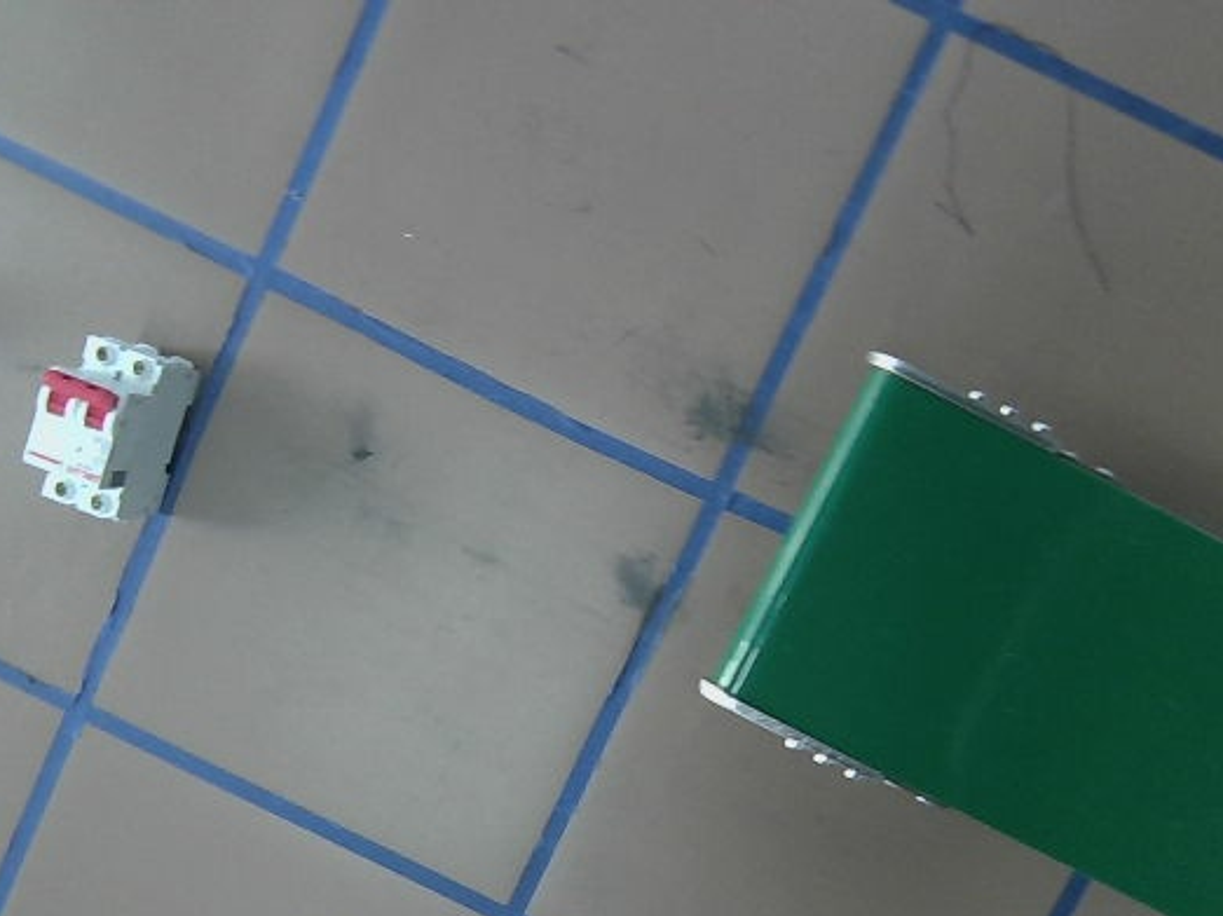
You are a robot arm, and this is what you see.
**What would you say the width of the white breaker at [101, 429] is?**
About 0.07 m

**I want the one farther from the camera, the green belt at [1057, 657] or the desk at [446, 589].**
The desk

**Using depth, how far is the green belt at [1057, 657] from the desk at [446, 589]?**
About 0.28 m

